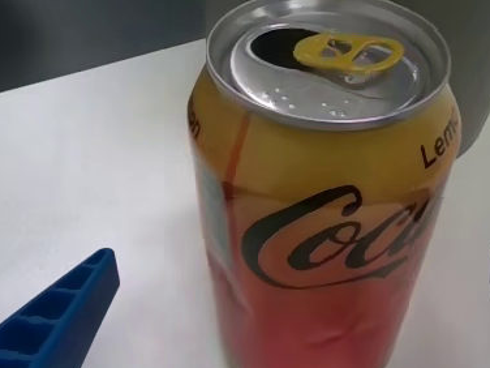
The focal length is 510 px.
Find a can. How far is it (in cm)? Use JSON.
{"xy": [322, 158], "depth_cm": 9.9}
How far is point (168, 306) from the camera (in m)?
0.199
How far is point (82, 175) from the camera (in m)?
0.249
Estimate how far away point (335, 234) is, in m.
0.107
